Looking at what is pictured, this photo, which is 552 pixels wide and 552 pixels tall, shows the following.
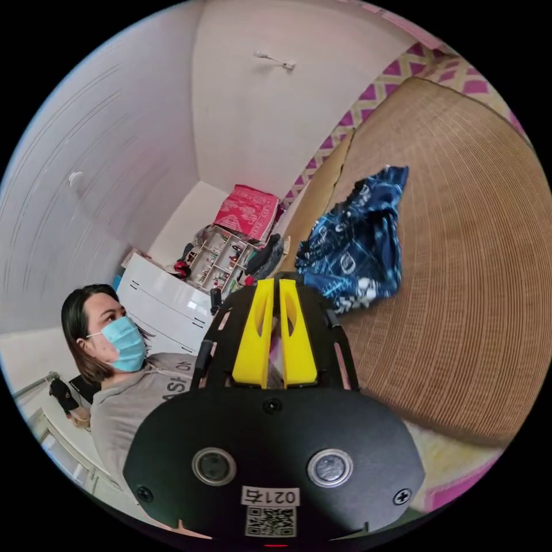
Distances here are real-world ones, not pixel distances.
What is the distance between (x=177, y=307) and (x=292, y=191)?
282.5 centimetres

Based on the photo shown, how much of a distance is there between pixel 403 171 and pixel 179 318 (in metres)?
3.15

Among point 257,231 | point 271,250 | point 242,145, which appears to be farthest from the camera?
point 257,231

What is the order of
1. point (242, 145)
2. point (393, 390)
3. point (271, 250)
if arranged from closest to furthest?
point (393, 390)
point (271, 250)
point (242, 145)

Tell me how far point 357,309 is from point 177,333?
9.764ft

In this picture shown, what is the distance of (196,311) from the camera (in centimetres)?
255.8

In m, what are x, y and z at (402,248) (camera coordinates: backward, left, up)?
(-0.312, -0.291, 0.078)

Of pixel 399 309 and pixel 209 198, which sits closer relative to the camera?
pixel 399 309

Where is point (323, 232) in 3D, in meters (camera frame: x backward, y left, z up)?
(-0.729, -0.212, 0.235)

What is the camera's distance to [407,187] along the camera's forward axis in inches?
13.59

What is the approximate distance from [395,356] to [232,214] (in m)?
3.21

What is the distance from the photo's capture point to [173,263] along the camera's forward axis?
300.2cm

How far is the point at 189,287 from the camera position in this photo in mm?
2552

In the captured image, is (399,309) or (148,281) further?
(148,281)

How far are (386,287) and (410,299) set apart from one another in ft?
0.19

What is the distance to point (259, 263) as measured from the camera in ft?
4.41

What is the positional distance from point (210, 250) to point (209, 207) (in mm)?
1097

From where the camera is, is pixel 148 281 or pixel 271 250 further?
pixel 148 281

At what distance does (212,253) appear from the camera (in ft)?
10.37

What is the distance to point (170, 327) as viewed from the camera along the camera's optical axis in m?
2.44

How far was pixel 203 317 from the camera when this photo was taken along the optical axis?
2573 millimetres

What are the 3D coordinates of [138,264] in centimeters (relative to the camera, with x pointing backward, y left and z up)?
(-232.9, 253.1, 32.6)

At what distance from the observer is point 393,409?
0.17m
